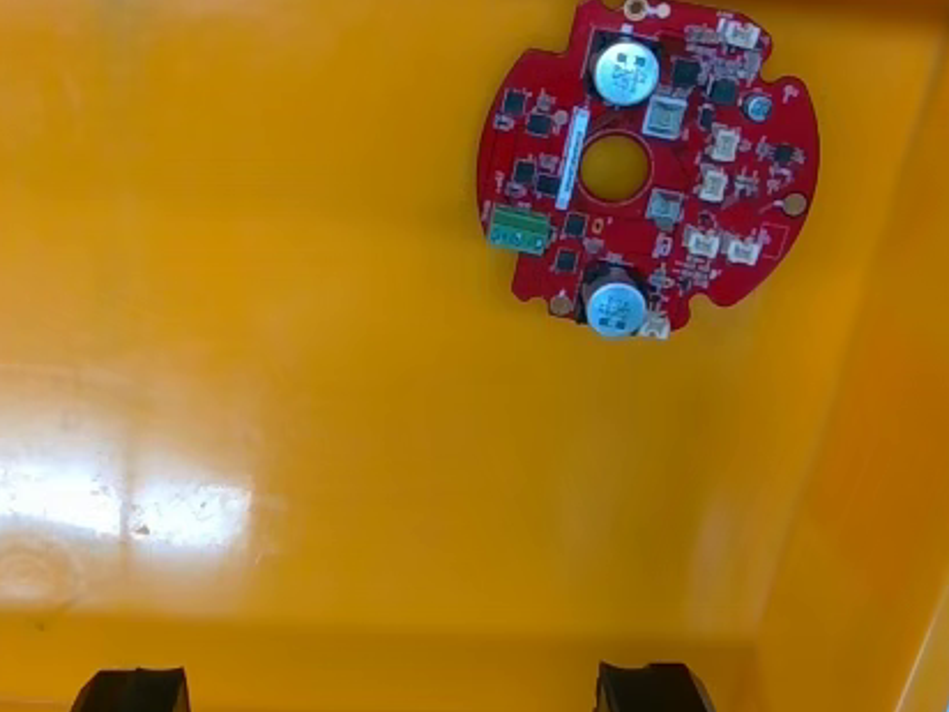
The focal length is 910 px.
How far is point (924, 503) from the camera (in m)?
0.242
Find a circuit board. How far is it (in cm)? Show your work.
Location: (731, 176)
Edge pixels: (618, 335), (676, 1)
Size in the image = √((676 − 618)² + (335 − 1)²) = 339 px
Physical size ≈ 8.8 cm
Distance = focal length × physical size ÷ size in the image = 910 × 8.8 ÷ 339 = 23.6 cm
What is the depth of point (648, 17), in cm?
23.2
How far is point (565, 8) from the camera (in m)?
0.238
